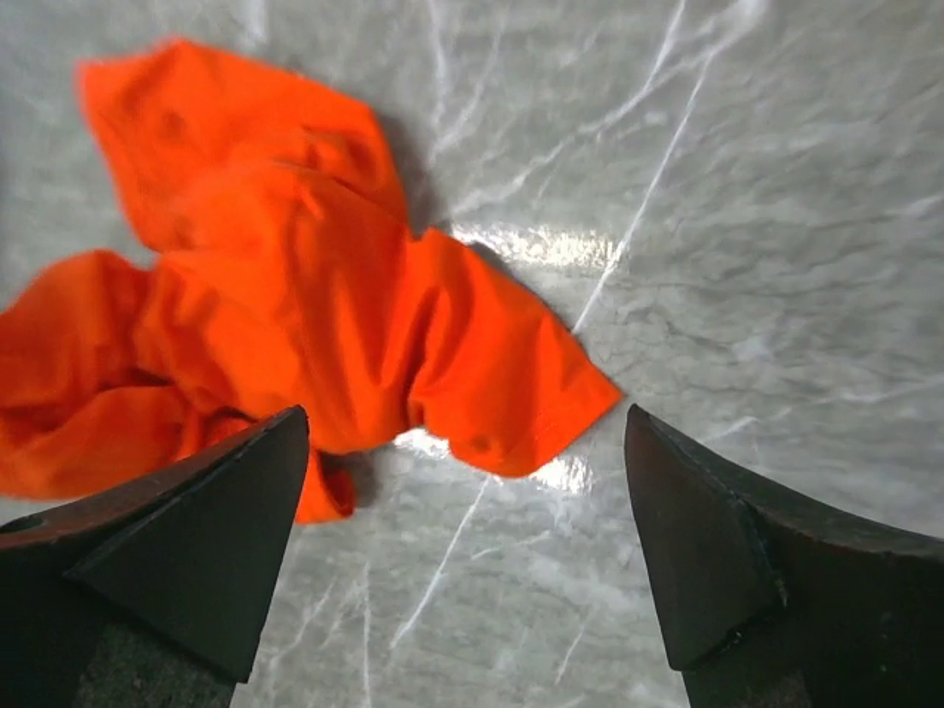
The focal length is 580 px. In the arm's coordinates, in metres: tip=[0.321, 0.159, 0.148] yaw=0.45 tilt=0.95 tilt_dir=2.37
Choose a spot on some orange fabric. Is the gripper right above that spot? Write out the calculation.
Orange fabric: pixel (289, 291)
Where the gripper would land: (588, 391)
Error right in the picture ≈ -0.107 m
Error up in the picture ≈ 0.042 m
Picture right, in the arm's axes = (cos(yaw), sin(yaw)) = (cos(0.45), sin(0.45)) = (0.900, 0.435)
Picture up, in the arm's axes = (-sin(yaw), cos(yaw)) = (-0.435, 0.900)
Move = error right * picture right + error up * picture up = -0.107 * (0.900, 0.435) + 0.042 * (-0.435, 0.900) = (-0.115, -0.009) m
New position = tip + move = (0.321, 0.159) + (-0.115, -0.009) = (0.206, 0.150) m
Length of the move = sqrt((-0.115)^2 + (-0.009)^2) = 0.115 m
Lined up (within 0.02 m)? 0.115 >= 0.02, so no
